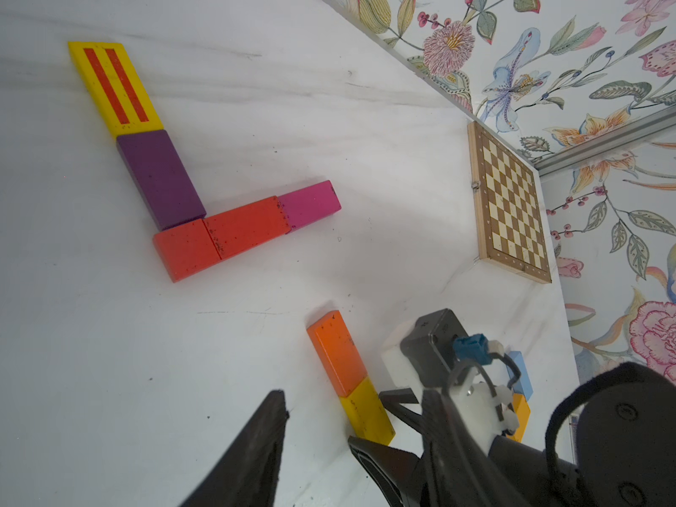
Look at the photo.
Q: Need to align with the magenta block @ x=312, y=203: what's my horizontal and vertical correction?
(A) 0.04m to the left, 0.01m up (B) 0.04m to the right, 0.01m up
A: A
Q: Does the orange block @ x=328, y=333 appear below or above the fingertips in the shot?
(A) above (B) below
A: A
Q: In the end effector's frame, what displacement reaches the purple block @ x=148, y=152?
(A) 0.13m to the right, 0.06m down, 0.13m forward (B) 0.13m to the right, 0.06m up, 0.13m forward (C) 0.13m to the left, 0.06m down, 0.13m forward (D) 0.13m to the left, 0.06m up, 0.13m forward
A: D
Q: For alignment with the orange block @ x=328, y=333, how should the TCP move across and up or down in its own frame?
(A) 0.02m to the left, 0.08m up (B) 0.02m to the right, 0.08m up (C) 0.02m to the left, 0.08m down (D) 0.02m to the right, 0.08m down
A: C
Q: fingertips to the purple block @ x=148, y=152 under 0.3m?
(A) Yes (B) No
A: A
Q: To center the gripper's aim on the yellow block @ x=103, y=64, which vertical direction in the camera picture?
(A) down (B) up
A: B
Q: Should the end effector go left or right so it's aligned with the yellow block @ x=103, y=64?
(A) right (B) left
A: B
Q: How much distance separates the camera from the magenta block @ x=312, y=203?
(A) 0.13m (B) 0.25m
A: B
